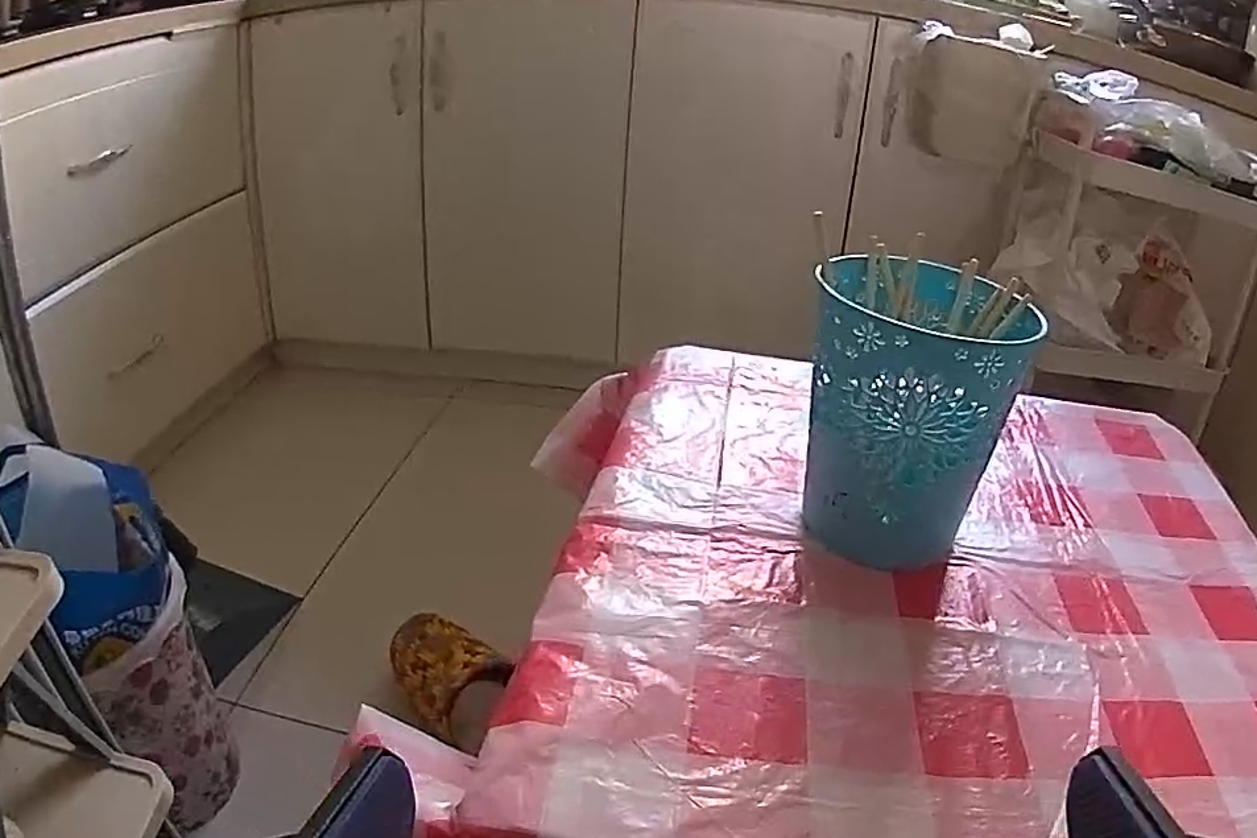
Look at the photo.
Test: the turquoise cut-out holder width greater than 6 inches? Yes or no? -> No.
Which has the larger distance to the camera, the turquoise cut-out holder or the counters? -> The more distant is the counters.
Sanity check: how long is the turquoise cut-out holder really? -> Looks like 7.7 inches.
